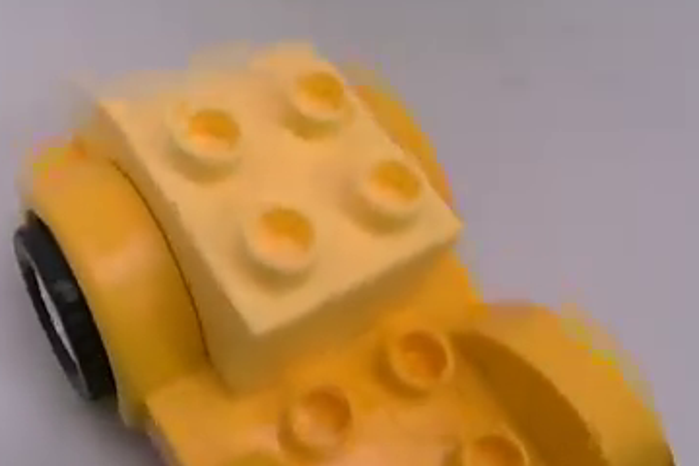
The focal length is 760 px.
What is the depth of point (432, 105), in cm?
16.1
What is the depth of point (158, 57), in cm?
15.3
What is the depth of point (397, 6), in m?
0.176
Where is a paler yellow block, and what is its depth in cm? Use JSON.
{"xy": [272, 216], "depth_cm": 9.1}
